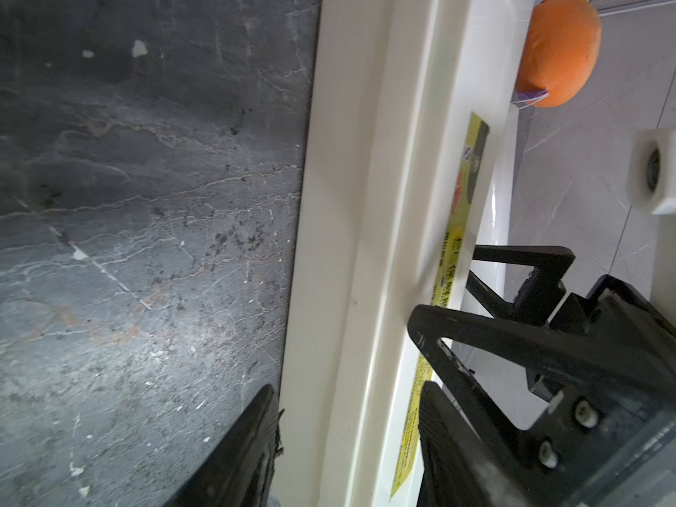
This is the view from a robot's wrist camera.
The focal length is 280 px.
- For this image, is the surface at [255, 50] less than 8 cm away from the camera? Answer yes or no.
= no
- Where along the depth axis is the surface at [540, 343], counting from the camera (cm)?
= 9.5
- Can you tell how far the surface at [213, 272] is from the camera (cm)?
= 15.3
